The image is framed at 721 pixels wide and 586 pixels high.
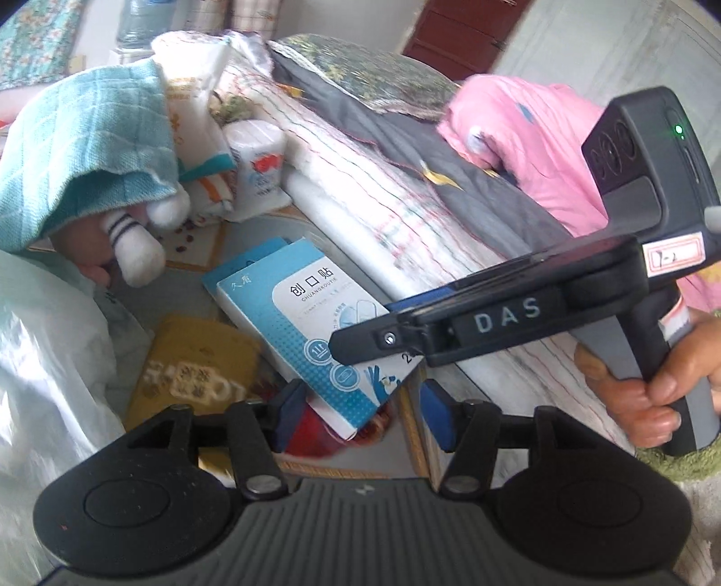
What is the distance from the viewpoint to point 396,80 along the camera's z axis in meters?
0.525

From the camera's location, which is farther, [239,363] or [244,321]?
[244,321]

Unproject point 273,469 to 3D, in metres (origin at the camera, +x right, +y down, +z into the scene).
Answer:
(-0.020, 0.035, 0.066)

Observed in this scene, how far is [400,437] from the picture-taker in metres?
0.179

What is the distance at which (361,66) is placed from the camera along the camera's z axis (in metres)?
0.485

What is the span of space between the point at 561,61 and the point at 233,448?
266.6 cm

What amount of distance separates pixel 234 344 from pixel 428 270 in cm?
14.1

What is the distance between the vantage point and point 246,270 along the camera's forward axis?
0.177 meters

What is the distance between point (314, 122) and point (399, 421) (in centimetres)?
25.9

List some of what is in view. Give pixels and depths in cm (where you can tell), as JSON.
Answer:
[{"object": "box", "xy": [315, 325], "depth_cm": 16.7}, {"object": "teal towel", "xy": [85, 149]}, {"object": "pink cloth", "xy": [531, 135], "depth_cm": 45.3}, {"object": "plush toy", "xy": [134, 253], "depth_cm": 13.1}]

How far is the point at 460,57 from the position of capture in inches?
79.77

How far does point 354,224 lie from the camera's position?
0.816 ft

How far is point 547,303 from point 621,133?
10.3 centimetres

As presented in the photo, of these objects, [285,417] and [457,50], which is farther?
[457,50]

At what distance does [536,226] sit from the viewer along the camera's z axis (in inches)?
15.66

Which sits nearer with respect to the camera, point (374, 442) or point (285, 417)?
point (285, 417)

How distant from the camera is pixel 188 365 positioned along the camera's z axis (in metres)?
0.124

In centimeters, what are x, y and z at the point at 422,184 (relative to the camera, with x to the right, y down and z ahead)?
(5.1, -11.3, 28.7)
